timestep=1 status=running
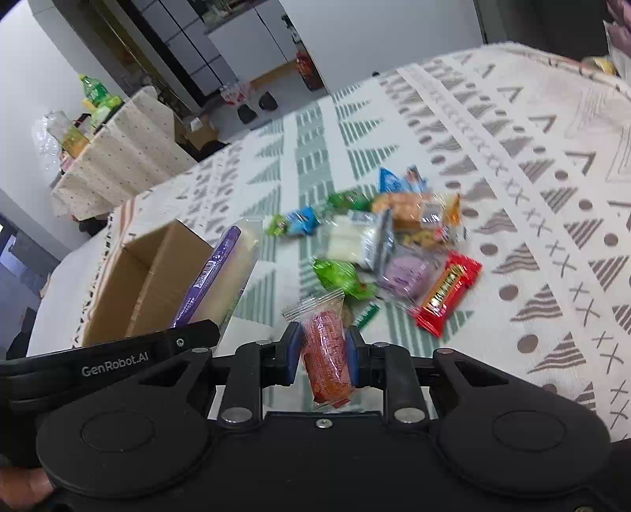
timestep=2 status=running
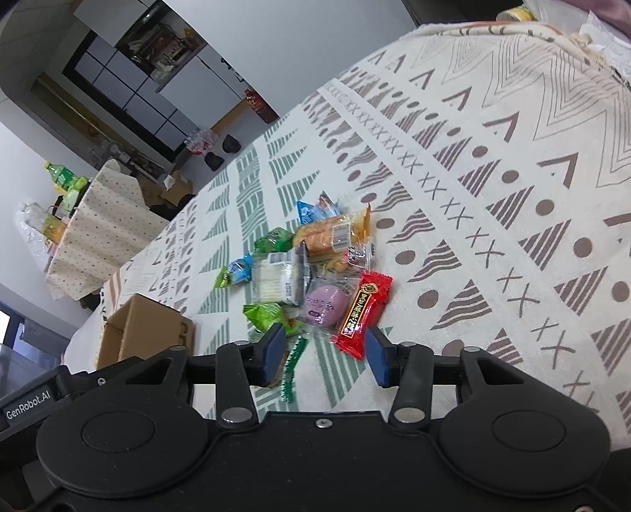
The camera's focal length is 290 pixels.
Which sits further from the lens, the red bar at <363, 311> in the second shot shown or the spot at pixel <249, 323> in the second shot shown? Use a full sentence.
Seen from the camera, of the spot at pixel <249, 323> in the second shot shown and the red bar at <363, 311> in the second shot shown the further one is the spot at pixel <249, 323> in the second shot shown.
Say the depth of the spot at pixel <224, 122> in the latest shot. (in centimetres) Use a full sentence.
Along the camera's viewing axis, the spot at pixel <224, 122> in the latest shot is 234 cm out.
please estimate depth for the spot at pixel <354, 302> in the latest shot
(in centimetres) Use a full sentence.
The spot at pixel <354, 302> in the latest shot sits 23 cm from the camera.
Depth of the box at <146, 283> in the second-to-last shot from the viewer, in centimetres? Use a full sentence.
Measured from the camera, the box at <146, 283> in the second-to-last shot is 24 cm away.
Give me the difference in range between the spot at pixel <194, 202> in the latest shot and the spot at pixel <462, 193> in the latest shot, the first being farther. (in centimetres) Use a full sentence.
Compared with the spot at pixel <462, 193> in the latest shot, the spot at pixel <194, 202> in the latest shot is farther from the lens by 38 cm.
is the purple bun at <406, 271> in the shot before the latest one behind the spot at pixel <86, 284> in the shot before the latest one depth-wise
no
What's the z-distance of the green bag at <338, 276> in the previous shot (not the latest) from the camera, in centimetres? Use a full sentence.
The range from the camera to the green bag at <338, 276> in the previous shot (not the latest) is 24 cm.
